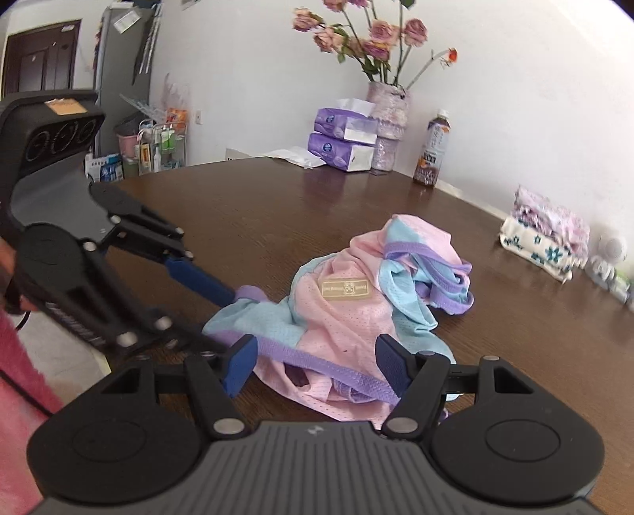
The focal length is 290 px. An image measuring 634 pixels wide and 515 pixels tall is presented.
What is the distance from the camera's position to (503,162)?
0.61 meters

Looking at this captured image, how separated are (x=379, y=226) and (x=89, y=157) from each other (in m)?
2.85

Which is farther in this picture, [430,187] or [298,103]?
[298,103]

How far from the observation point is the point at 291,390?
6.74 inches

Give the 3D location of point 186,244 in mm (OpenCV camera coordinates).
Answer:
(-145, -27, 308)

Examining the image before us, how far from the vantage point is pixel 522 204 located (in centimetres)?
43.8

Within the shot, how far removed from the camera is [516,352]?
239mm

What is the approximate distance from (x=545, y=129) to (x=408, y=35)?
1.306ft

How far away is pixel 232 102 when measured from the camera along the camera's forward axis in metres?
1.27

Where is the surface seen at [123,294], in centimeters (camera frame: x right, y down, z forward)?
(-10.3, 1.4, 13.4)

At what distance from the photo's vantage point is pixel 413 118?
73.3cm

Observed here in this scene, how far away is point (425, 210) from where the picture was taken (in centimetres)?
54.4

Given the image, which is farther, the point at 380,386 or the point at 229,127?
the point at 229,127

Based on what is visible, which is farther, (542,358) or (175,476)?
(542,358)

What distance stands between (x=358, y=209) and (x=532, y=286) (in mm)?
309

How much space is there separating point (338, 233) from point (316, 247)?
54mm

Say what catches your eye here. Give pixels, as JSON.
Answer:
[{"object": "pink sleeve", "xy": [20, 380]}]

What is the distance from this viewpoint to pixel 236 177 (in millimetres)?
529
